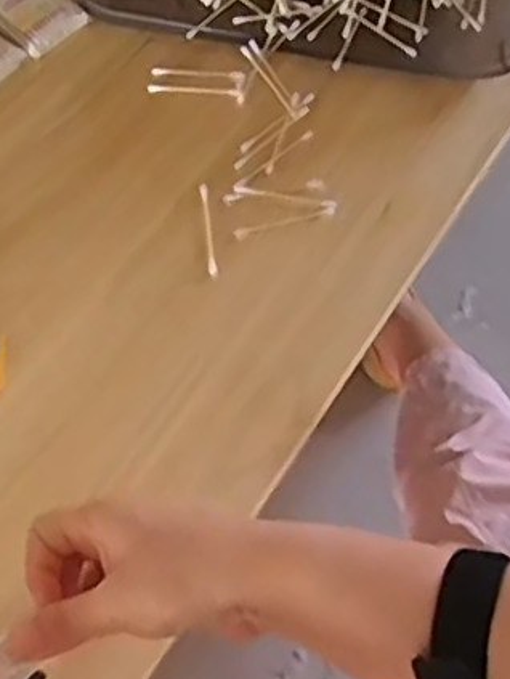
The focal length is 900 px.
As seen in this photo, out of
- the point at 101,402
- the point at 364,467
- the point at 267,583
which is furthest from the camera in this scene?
the point at 364,467

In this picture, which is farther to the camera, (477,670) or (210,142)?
(210,142)

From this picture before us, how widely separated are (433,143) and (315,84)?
9.9 centimetres

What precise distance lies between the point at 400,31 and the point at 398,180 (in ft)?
0.451

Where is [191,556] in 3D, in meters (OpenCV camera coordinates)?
(-0.028, 0.094, 0.405)

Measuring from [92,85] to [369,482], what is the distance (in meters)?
0.608

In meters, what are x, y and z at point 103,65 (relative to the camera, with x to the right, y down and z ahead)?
(-0.118, -0.214, 0.677)

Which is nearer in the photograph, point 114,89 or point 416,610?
point 416,610

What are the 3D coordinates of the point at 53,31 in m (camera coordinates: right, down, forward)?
(-0.158, -0.242, 0.675)

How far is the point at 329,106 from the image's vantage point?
0.657m

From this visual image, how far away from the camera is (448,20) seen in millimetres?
699

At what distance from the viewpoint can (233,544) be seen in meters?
0.401

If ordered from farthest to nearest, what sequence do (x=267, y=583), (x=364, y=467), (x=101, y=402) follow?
(x=364, y=467), (x=101, y=402), (x=267, y=583)

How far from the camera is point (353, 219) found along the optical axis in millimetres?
631

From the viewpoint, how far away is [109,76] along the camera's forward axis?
2.217ft

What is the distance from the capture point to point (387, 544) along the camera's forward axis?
38.6 centimetres

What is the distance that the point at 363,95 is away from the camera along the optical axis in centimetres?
66.5

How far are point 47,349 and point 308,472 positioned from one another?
0.683 m

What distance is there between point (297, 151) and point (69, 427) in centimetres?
25.5

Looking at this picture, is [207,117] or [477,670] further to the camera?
[207,117]

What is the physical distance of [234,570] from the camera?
0.397 metres

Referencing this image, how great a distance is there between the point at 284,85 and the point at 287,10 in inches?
2.94

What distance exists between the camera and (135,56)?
2.234 feet
